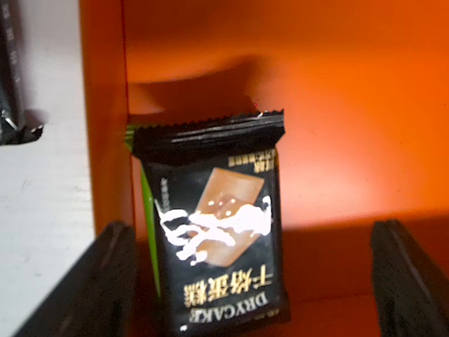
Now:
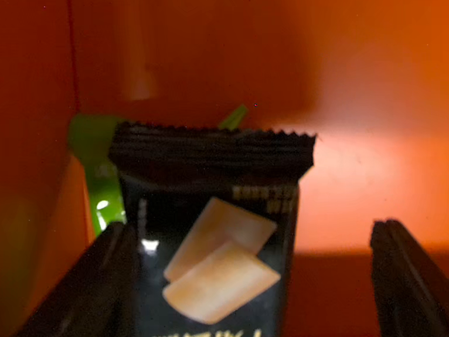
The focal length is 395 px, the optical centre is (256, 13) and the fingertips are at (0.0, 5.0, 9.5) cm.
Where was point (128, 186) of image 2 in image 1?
[152, 170]
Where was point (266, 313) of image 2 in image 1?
[267, 251]
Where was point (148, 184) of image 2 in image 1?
[166, 166]
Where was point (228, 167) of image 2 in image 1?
[222, 142]
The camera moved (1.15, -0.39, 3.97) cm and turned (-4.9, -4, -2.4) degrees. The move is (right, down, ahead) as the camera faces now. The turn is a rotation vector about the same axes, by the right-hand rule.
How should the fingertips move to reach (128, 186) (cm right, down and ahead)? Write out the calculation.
In image 1: (152, 170)
Lens distortion: small
Without the rotation = (152, 170) rotated by (4.9, 4, 2.4) degrees = (178, 126)
Disparity in y = 126 - 186 = -60 px
Pixels from centre = 126 - 13 = 113 px
Depth = (focal length × move down - pixels from centre × move ahead) / disparity = (395 × (-0.39) - 113 × 3.97) / (-60) = (-154.05 - 448.61) / (-60) = -602.66 / (-60) = 10.0 cm
Right of the camera ≈ -3.3 cm
Down from the camera ≈ 4.1 cm
Offset = (right, down, depth) - fingertips = (-3.3, 4.1, 10.0) - (0.0, 5.0, 9.5) = (-3.3, -0.9, 0.5) cm
Would closing now pinch that exact spot? maybe
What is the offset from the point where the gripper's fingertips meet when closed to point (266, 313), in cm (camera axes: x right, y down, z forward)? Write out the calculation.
In image 1: (267, 251)
Lens distortion: small
Without the rotation = (267, 251) rotated by (4.9, 4, 2.4) degrees = (285, 209)
Disparity in y = 209 - 313 = -104 px
Pixels from centre = 209 - 13 = 196 px
Depth = (focal length × move down - pixels from centre × move ahead) / disparity = (395 × (-0.39) - 196 × 3.97) / (-104) = (-154.05 - 778.12) / (-104) = -932.17 / (-104) = 9.0 cm
Right of the camera ≈ 0.2 cm
Down from the camera ≈ 6.4 cm
Offset = (right, down, depth) - fingertips = (0.2, 6.4, 9.0) - (0.0, 5.0, 9.5) = (0.2, 1.4, -0.5) cm
Would closing now pinch that exact spot? yes
